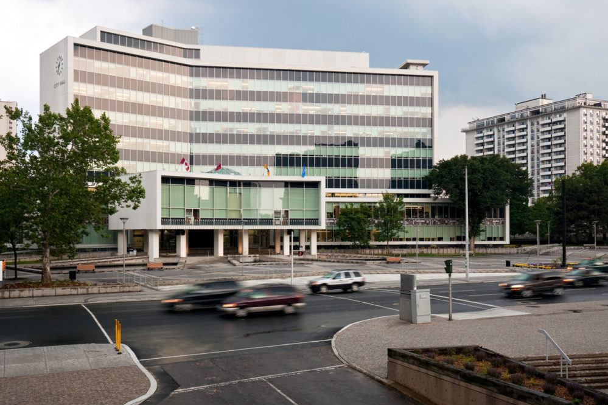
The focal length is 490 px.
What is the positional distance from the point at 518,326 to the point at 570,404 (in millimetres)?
12523

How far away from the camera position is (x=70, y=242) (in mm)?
36275

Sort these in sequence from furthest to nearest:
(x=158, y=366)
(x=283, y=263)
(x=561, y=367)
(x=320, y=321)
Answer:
(x=283, y=263) → (x=320, y=321) → (x=158, y=366) → (x=561, y=367)

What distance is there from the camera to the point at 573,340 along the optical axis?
60.5 ft

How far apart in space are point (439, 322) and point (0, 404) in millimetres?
17421

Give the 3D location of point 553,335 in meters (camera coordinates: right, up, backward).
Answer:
(9.88, -5.27, -19.42)

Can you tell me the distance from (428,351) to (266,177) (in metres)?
60.7

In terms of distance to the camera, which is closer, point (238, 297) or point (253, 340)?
point (253, 340)

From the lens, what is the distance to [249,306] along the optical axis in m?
25.2

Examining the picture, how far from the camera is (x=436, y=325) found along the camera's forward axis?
22086 mm

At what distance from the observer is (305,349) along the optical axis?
18.5m

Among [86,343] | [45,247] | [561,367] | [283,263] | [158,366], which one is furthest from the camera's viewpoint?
[283,263]

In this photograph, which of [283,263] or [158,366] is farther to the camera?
[283,263]

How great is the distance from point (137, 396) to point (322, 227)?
63.8 m

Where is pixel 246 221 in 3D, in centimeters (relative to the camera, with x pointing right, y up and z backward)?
(-857, -279, -7322)

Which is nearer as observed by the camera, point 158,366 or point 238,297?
point 158,366

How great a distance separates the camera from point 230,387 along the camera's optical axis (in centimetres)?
1390

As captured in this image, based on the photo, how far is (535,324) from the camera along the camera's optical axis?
21.8m

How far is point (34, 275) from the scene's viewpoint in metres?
50.5

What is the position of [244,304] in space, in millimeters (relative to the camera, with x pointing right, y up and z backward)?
(-3051, -5218, -25015)

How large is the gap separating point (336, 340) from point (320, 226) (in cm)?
5598

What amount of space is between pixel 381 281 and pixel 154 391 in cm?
3156

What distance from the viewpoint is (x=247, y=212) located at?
240ft
